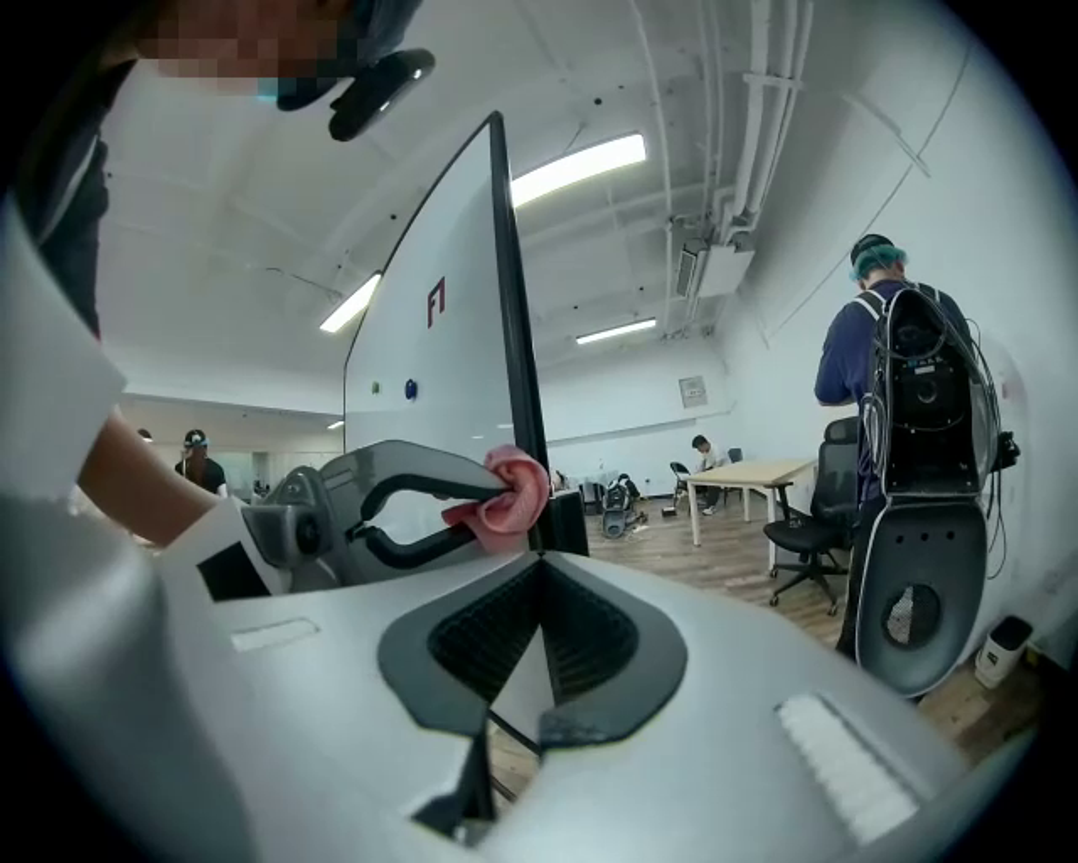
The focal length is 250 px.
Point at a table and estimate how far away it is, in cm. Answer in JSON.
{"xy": [760, 476], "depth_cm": 171.3}
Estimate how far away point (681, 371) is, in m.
4.519
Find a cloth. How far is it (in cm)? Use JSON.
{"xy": [511, 494], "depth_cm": 14.2}
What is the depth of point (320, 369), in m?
3.191
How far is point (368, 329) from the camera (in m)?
0.657
